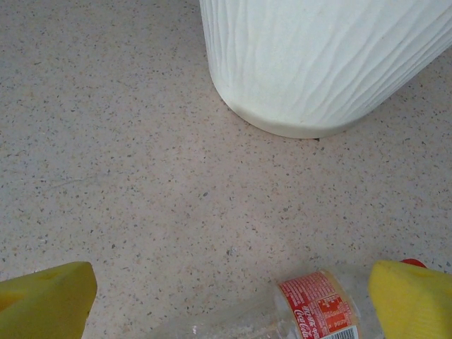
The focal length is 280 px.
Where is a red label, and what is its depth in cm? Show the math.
Pixel: (316, 298)
Edge pixels: (294, 314), (343, 293)
Apparent size = √((343 - 294)² + (314 - 293)²) = 53 px
Physical size ≈ 4.2 cm
Depth = focal length × physical size / apparent size = 280 × 4.2 / 53 = 22.2 cm
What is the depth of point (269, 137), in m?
0.32
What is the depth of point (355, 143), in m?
0.32
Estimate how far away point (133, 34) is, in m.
0.36
